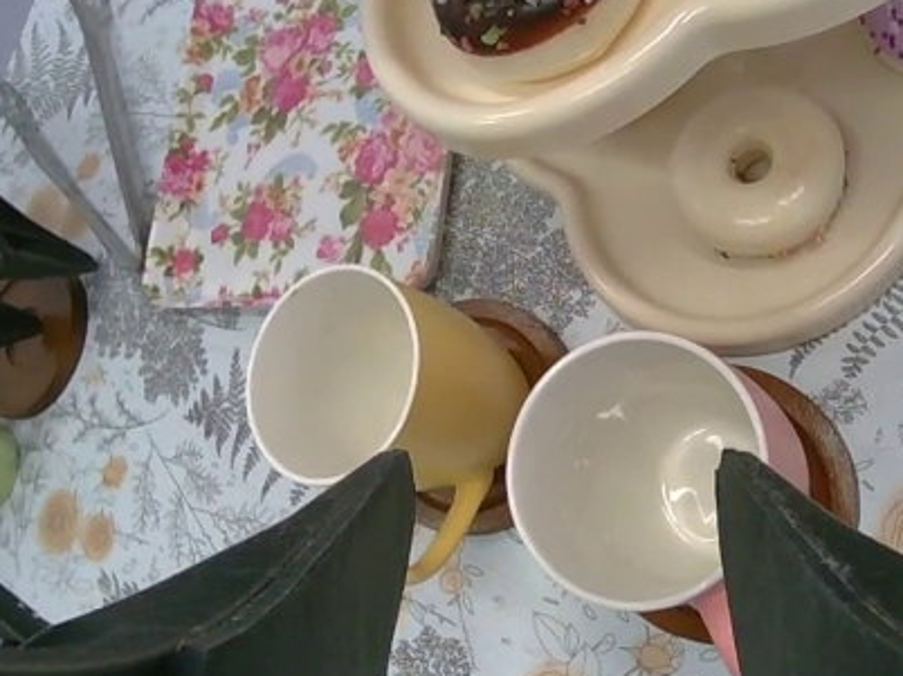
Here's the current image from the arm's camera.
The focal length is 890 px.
Measured against the brown saucer near (x=832, y=470), the floral tray near (x=293, y=174) falls to the left in the image.
Left/right direction to push the yellow cup near (x=369, y=369) to the three-tier stand near (x=733, y=21): right.
Toward the floral tray near (x=293, y=174), the yellow cup near (x=369, y=369) must move in the image in this vertical direction: up.
In this photo, the way the brown saucer near (x=832, y=470) must go, left or right, to reach the pink cup near (x=623, y=432) is left.
toward the floral tray near (x=293, y=174), the camera-relative depth direction for the pink cup near (x=623, y=432): farther
For the floral tray near (x=293, y=174) versus the pink cup near (x=623, y=432) in the camera frame, the vertical direction is up.
Along the camera's depth axis, the brown saucer near (x=832, y=470) relative to the floral tray near (x=293, y=174) is closer.
